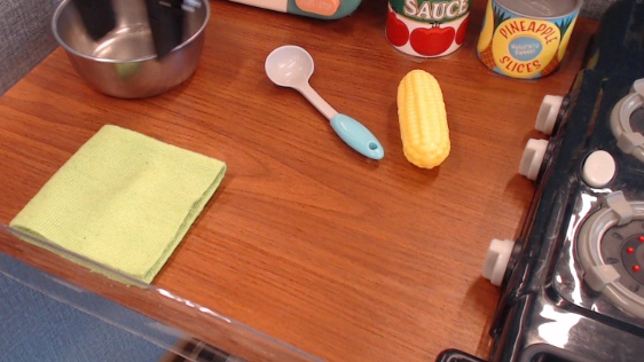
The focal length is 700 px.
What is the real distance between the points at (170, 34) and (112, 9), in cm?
6.1
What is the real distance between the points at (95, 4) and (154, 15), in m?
0.065
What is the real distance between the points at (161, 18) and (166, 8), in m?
0.007
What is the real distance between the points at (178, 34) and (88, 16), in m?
0.063
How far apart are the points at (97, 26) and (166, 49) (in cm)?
6.5
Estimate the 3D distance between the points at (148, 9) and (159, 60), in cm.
3.7
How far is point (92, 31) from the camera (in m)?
0.461
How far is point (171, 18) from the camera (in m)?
0.417
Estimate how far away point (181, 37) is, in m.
0.446
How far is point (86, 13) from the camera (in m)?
0.452
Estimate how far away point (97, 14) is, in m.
0.461
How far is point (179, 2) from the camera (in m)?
0.409
